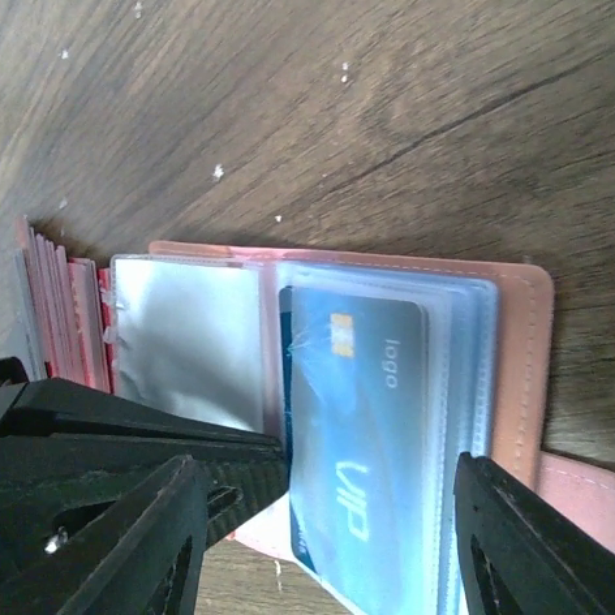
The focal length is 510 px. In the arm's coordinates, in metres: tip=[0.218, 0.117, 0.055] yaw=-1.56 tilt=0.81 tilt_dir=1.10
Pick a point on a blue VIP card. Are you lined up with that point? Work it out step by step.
Blue VIP card: pixel (357, 348)
Going straight down, the gripper lands at: (415, 444)
Error right in the image: about -0.017 m
Error up in the image: about 0.020 m
Image right, in the arm's axes = (cos(yaw), sin(yaw)) = (cos(-1.56), sin(-1.56)) = (0.011, -1.000)
Image up, in the arm's axes = (-sin(yaw), cos(yaw)) = (1.000, 0.011)
Move = error right * image right + error up * image up = -0.017 * (0.011, -1.000) + 0.020 * (1.000, 0.011) = (0.020, 0.017) m
New position = tip + move = (0.218, 0.117) + (0.020, 0.017) = (0.238, 0.134) m
Length of the move = sqrt(0.020^2 + 0.017^2) = 0.026 m
Lined up (within 0.02 m)? 0.026 >= 0.02, so no
